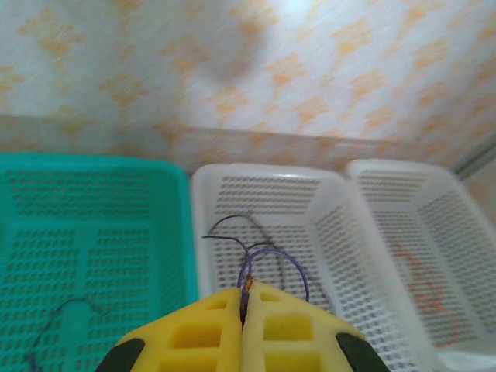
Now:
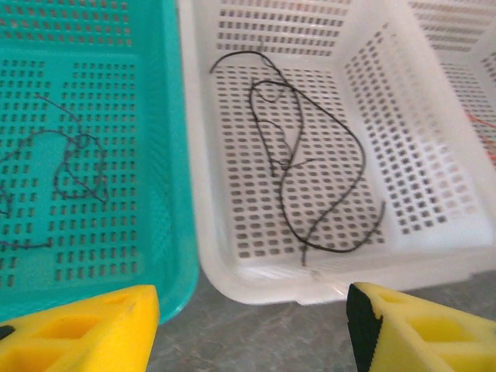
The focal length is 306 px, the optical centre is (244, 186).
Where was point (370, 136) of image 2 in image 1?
[336, 288]
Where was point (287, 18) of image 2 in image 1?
[270, 194]
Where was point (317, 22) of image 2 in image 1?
[293, 195]
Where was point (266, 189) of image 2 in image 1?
hidden
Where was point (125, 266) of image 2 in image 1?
out of view
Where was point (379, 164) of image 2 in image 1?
[344, 315]
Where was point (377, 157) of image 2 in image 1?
[342, 308]
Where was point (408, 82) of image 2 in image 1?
[362, 254]
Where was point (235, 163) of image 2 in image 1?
hidden
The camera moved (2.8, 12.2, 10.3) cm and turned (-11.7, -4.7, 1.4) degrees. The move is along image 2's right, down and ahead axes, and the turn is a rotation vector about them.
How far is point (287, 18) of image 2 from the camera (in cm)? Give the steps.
Same point in image 1: (270, 194)
Lens distortion: small
Corrected for the turn = (270, 194) rotated by (11.7, 4.7, -1.4) degrees = (296, 130)
Parallax in y = 130 − 18 = 112 px
Pixels from centre = 130 − 186 = -56 px
Depth = (focal length × move down − pixels from centre × move ahead) ÷ parallax = (306 × 12.2 − (-56) × 10.3) ÷ 112 = (3733.2 − (-576.8)) ÷ 112 = 4310 ÷ 112 = 38.5 cm
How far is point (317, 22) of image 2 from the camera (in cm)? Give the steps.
Same point in image 1: (293, 195)
Lens distortion: small
Corrected for the turn = (293, 195) rotated by (11.7, 4.7, -1.4) degrees = (320, 130)
Parallax in y = 130 − 22 = 108 px
Pixels from centre = 130 − 186 = -56 px
Depth = (focal length × move down − pixels from centre × move ahead) ÷ parallax = (306 × 12.2 − (-56) × 10.3) ÷ 108 = (3733.2 − (-576.8)) ÷ 108 = 4310 ÷ 108 = 39.9 cm
